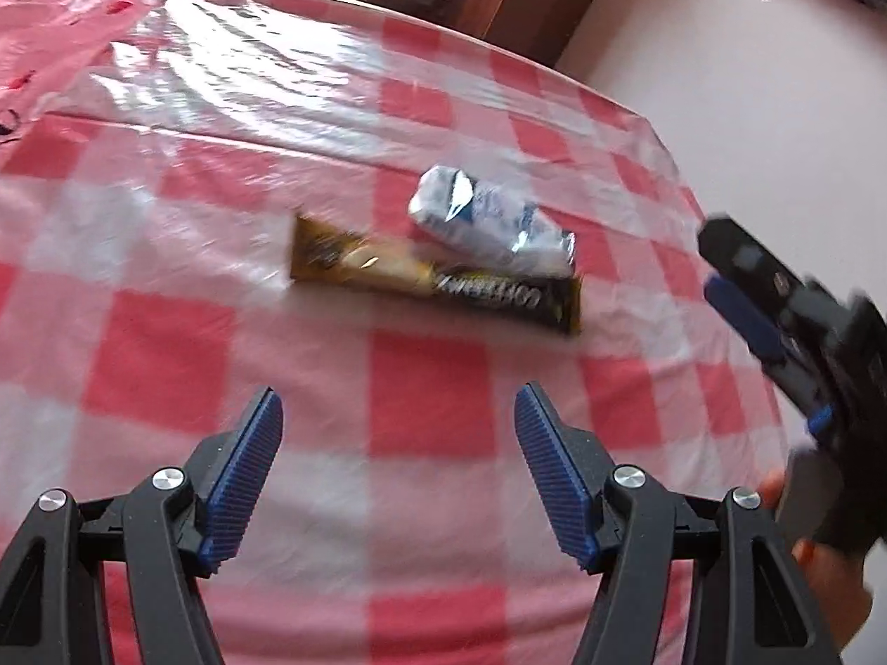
(1) Longest visible extent of the crumpled white-and-blue wrapper near (488,218)?
Solution: ~0.094m
(2) What's the distance from my viewpoint to the crumpled white-and-blue wrapper near (488,218)?
Solution: ~0.215m
(3) From where the camera stands, is the checked table near (180,358) or the brown-and-gold coffee sachet near (431,285) closer?
Solution: the checked table
